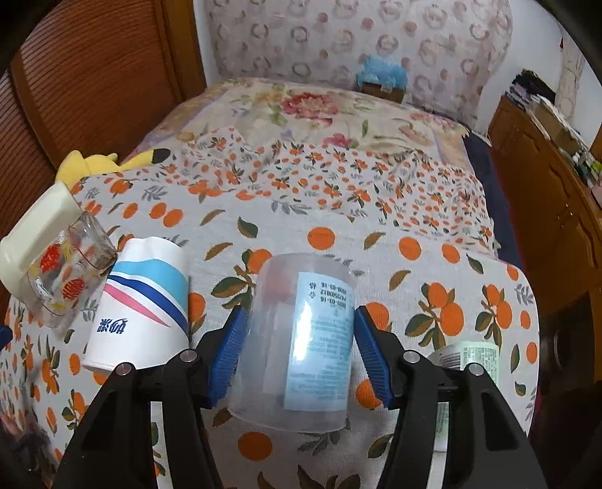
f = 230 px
Q: The point near 414,241 and the paper cup near 141,305: which is further from the camera?
A: The point near 414,241
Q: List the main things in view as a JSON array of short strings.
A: ["translucent container with a pale blue label", "white container with blue and pink stripes", "clear glass with red fruit pictures", "cream-coloured container", "white and green labelled container", "yellow object with a black tip", "tablecloth with an orange fruit pattern", "floral cloth", "patterned curtain", "blue plastic bag", "wooden cabinet", "black gripper with blue fingertips"]
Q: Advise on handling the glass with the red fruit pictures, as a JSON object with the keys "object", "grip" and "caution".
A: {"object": "clear glass with red fruit pictures", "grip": "hold it gently but securely around its sides", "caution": "it may break if squeezed hard, dropped or knocked against something"}
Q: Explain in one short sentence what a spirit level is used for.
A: A spirit level is used to check whether a surface is perfectly horizontal or vertical.
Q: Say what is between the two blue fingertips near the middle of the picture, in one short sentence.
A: It is a translucent plastic-looking container with a pale blue label.
